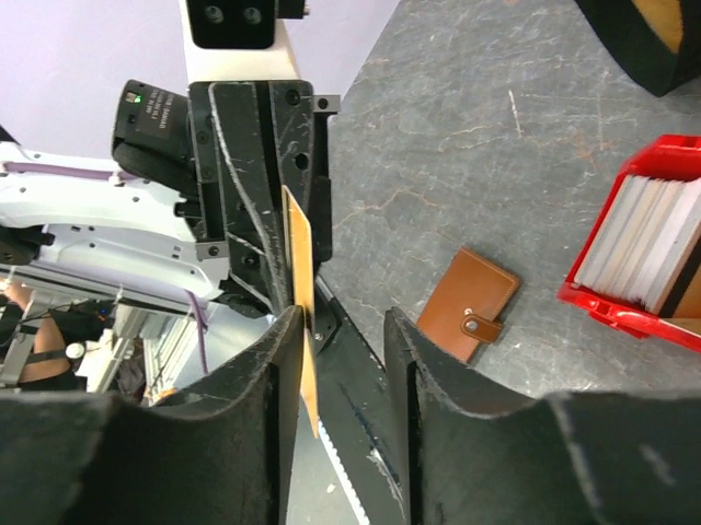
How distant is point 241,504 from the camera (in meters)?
0.060

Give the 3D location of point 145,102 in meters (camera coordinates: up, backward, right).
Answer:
(0.111, -0.292, -0.139)

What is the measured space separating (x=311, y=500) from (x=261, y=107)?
1.555 ft

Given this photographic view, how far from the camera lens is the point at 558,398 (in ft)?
0.112

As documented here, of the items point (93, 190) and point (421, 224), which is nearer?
point (93, 190)

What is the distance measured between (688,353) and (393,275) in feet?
0.991

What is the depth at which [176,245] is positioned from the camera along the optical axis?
49.2 centimetres

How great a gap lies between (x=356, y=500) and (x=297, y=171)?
15.63 inches

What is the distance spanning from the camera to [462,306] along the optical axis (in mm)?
422

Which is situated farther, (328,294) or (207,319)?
(207,319)

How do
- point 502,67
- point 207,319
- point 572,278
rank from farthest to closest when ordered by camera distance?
point 207,319
point 502,67
point 572,278

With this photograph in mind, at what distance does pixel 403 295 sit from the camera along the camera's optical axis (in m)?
0.507

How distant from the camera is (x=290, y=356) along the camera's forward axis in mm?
99

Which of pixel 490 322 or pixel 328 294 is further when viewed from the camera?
pixel 328 294

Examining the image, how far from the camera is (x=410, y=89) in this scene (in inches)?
24.40

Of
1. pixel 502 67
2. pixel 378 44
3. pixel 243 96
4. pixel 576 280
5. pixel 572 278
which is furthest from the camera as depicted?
pixel 378 44

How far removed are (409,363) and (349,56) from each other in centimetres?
80.4

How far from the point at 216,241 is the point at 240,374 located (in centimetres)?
17.0

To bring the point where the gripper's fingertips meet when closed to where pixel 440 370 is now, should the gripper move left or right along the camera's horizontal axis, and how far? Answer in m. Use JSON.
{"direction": "right", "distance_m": 0.021}

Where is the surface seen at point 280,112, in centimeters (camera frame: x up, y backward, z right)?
(7.4, -20.8, -3.3)

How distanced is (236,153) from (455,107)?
40.8cm

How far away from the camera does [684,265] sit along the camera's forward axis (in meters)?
0.265

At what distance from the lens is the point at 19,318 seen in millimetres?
768

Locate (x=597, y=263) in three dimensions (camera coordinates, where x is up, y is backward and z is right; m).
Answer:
(0.001, -0.299, 0.175)

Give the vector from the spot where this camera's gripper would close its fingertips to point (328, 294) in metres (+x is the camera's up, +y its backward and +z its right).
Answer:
(-0.027, -0.472, -0.028)

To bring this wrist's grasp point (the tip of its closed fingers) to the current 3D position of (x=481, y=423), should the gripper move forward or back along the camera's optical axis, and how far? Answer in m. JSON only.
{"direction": "back", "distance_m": 0.107}

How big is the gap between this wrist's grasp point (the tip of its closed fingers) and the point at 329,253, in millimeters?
110
